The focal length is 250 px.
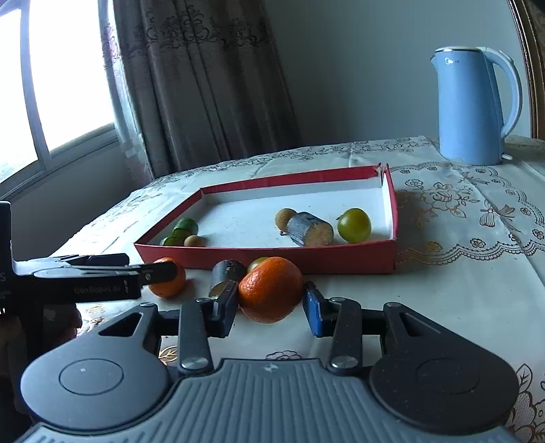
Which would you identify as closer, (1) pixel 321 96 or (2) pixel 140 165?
(2) pixel 140 165

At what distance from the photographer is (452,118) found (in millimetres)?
362

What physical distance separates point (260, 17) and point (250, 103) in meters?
0.564

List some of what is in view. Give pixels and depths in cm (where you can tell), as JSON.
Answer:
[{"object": "mandarin", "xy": [271, 290], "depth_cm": 12.1}, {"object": "green fruit", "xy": [257, 262]}]

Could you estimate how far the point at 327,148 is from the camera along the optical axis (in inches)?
25.12

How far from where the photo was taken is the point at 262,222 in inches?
13.59

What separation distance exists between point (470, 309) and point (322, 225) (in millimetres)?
158

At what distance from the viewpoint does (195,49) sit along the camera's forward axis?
86.5cm

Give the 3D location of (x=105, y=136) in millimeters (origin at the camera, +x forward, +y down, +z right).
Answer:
(868, -386, -704)

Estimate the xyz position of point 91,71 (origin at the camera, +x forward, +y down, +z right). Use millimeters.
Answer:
(786, -715, -823)

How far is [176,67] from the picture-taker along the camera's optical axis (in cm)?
85.0

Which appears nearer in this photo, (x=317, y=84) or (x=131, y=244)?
(x=131, y=244)

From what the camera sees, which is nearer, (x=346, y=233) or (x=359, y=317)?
(x=359, y=317)

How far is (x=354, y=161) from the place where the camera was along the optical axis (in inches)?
19.31

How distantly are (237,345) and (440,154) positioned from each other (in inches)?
20.33

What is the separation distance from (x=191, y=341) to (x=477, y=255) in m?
0.250

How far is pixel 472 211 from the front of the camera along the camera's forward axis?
0.788ft

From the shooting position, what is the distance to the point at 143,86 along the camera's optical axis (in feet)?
2.555
